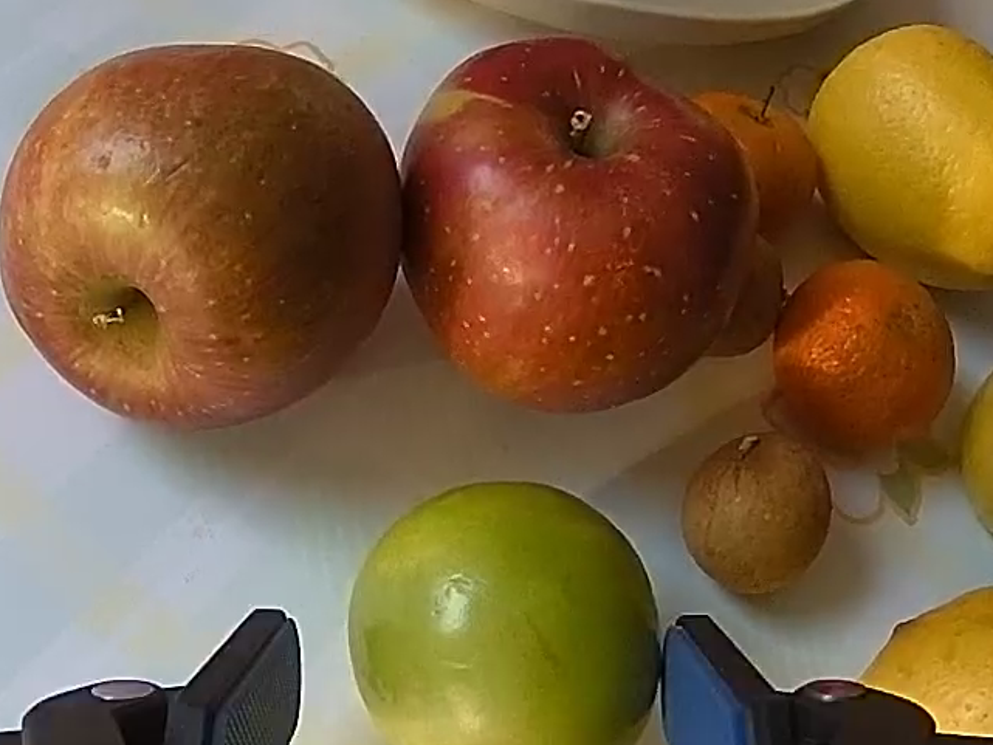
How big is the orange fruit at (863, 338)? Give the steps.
True span ≈ 3.8 cm
Edges: (863, 259), (863, 451)
Span in the image = 451 − 259 = 192 px
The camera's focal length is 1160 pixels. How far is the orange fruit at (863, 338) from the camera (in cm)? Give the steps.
Distance = focal length × true span / span in the image = 1160 × 3.8 / 192 = 23.0 cm
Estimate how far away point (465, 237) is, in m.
0.178
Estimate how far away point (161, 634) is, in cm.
18.1
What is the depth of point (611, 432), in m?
0.220
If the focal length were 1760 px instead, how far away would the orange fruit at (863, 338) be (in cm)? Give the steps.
Distance = focal length × true span / span in the image = 1760 × 3.8 / 192 = 34.8 cm
